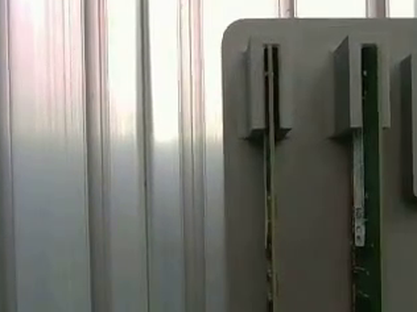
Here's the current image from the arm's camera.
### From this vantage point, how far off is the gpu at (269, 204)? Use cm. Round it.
Around 19 cm.

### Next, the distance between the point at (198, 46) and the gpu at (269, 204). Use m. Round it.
Around 0.08 m.

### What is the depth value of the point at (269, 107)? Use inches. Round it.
Around 8 in.

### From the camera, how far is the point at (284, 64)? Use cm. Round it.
Around 20 cm.

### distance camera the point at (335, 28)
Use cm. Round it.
Around 22 cm.

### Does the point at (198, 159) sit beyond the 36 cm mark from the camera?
No.

